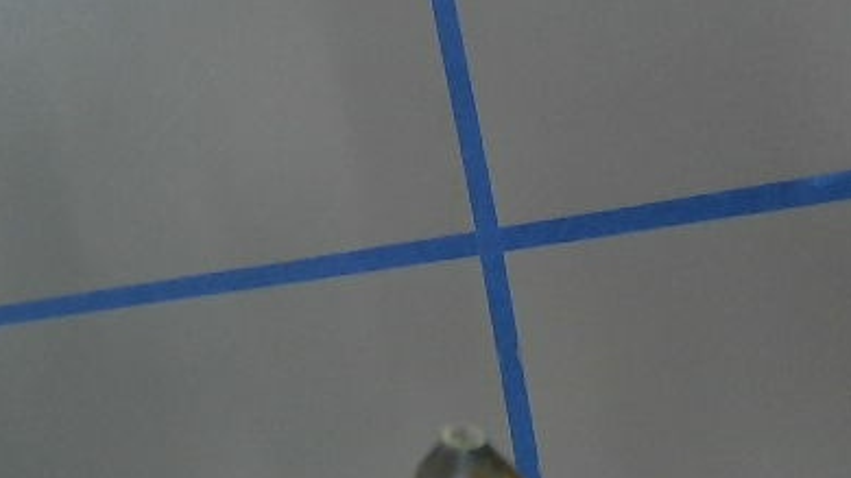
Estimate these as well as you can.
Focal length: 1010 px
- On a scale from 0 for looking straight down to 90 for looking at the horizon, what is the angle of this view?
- 23 degrees.
